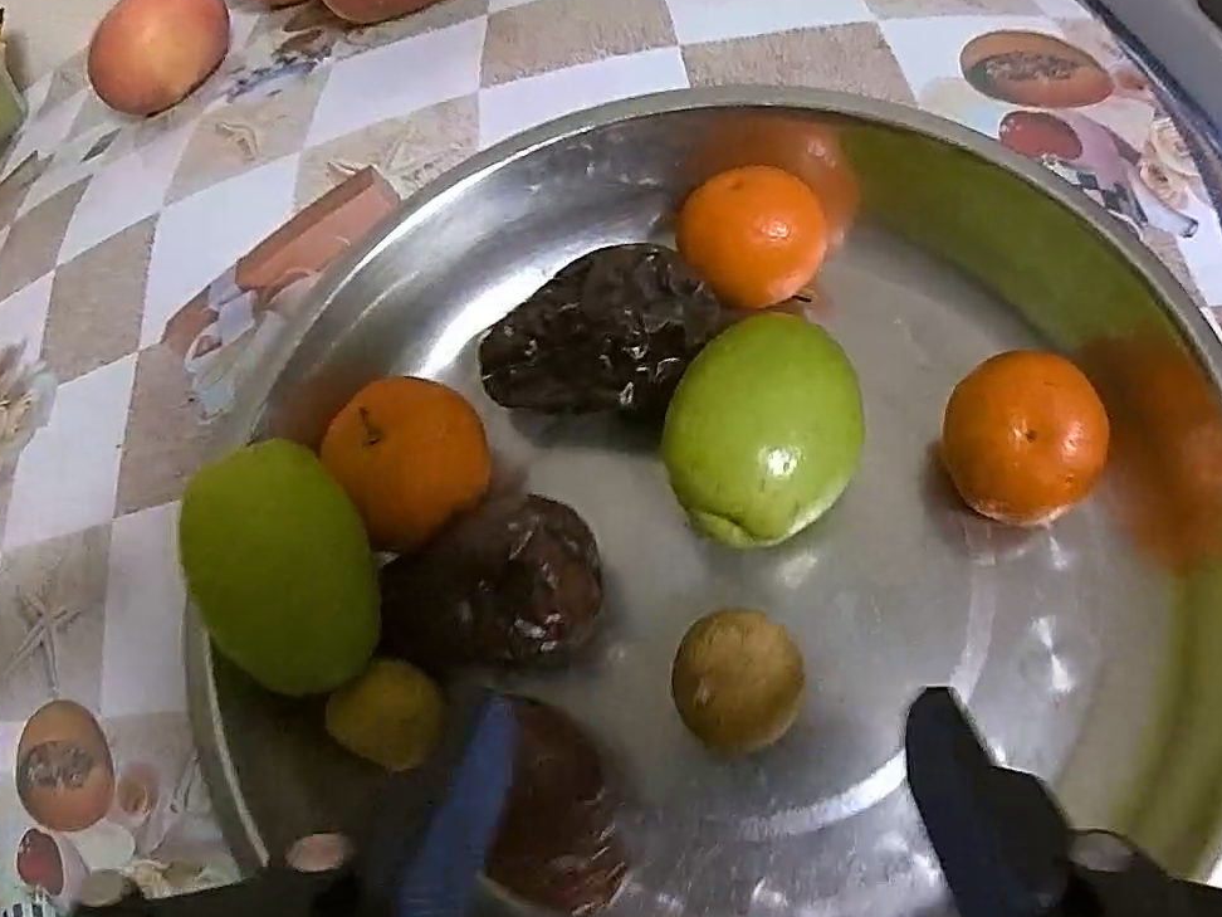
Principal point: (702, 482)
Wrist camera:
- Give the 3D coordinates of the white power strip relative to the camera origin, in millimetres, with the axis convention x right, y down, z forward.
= (179, -169, 194)
